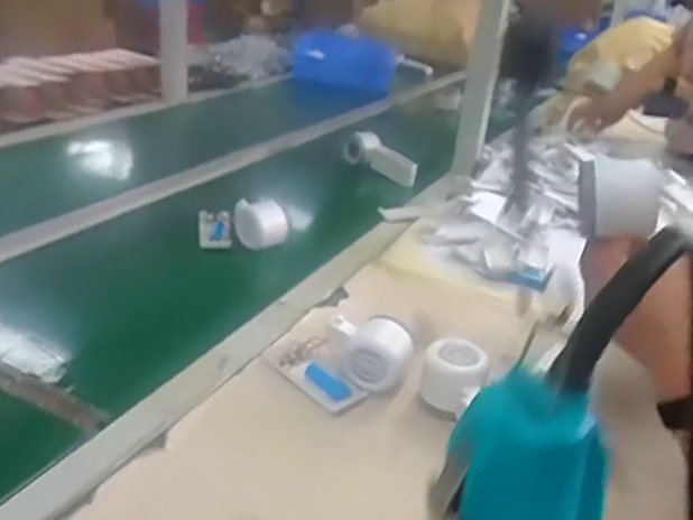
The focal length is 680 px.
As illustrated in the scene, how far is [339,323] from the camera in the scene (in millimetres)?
623

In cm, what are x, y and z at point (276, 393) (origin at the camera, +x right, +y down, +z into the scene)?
(-6.2, 11.9, 59.9)

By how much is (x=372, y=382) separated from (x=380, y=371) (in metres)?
0.02

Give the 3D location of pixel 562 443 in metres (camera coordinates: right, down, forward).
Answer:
(0.059, 0.050, 0.184)

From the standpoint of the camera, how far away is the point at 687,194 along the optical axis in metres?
1.14

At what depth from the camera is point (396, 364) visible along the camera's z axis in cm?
58.5

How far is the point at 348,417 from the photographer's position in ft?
1.92

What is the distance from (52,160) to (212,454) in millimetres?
1961

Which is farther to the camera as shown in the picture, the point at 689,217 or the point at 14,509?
the point at 689,217

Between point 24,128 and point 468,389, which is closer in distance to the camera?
point 468,389

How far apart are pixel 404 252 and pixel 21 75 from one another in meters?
0.91

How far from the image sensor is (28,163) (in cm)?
218.0

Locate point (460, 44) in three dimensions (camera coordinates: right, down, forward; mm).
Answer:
(385, -730, 2291)

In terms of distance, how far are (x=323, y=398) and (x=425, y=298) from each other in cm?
25.6

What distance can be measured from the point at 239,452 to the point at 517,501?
37.7 cm

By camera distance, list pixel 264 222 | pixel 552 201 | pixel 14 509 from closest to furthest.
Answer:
pixel 14 509
pixel 264 222
pixel 552 201

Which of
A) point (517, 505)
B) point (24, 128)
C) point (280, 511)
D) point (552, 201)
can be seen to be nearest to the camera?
point (517, 505)

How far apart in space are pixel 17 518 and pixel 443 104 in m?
1.75

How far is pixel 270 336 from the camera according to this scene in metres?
0.72

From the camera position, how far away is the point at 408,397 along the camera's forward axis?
601 mm

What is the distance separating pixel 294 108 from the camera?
174.2 centimetres

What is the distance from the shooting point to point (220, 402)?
57.5 centimetres

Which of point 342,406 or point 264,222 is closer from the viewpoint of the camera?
point 342,406
